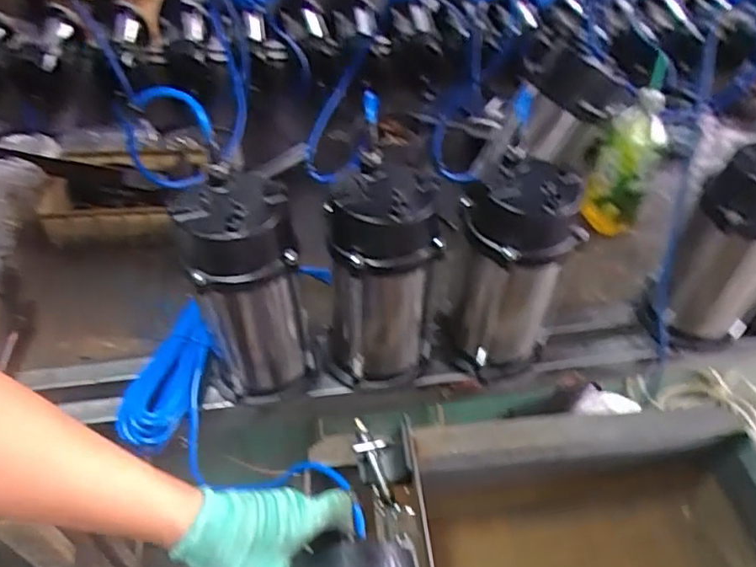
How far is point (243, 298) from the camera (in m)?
0.62
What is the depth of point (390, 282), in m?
0.64
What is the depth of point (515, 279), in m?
0.65
